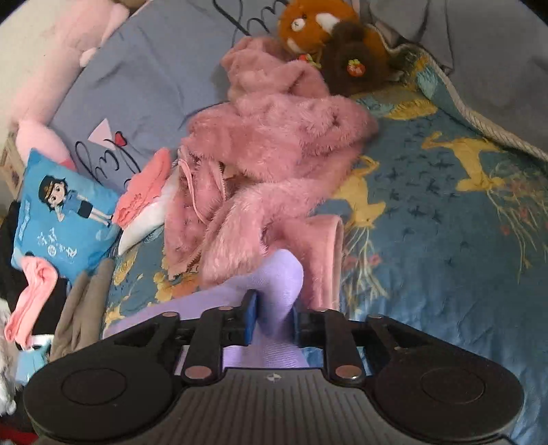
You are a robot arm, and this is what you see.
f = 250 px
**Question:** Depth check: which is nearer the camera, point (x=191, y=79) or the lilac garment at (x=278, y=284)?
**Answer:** the lilac garment at (x=278, y=284)

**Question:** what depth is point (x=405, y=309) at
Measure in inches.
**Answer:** about 6.1 inches

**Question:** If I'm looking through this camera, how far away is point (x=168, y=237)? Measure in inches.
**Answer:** about 12.9 inches

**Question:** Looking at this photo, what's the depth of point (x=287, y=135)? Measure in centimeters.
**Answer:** about 24.7 centimeters

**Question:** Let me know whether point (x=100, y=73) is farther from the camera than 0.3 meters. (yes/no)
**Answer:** yes

